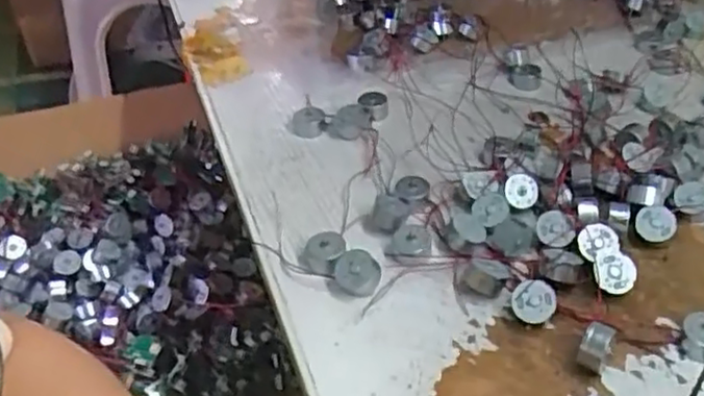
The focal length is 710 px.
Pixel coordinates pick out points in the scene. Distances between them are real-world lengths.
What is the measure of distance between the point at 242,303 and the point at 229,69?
21.5 cm

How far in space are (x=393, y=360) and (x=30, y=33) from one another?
6.632 feet

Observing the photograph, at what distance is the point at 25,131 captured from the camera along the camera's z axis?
3.188 ft

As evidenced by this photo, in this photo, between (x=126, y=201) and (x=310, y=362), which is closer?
(x=310, y=362)

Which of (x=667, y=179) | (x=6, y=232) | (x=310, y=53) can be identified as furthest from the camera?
(x=6, y=232)

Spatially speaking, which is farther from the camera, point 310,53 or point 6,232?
point 6,232

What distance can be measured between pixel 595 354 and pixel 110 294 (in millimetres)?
504

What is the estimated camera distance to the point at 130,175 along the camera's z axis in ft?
2.674

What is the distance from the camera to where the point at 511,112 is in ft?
1.800

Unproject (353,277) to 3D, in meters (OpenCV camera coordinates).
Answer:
(0.002, 0.044, 0.405)

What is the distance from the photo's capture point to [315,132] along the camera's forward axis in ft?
1.760

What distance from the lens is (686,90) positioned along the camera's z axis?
54.3cm

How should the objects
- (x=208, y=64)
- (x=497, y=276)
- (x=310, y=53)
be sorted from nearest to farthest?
1. (x=497, y=276)
2. (x=310, y=53)
3. (x=208, y=64)

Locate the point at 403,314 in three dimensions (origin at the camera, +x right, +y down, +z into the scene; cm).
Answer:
(2.9, 6.5, 40.1)

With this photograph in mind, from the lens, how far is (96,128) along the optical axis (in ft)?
3.233

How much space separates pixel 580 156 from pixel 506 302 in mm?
134

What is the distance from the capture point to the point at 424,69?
600mm

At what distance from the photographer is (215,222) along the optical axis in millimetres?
783

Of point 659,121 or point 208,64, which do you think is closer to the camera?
point 659,121

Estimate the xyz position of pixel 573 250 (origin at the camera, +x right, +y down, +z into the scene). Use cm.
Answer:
(13.1, 3.2, 41.1)

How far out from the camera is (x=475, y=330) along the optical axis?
38.6 cm

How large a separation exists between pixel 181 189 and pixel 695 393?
594 millimetres

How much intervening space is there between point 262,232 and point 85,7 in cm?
123.9
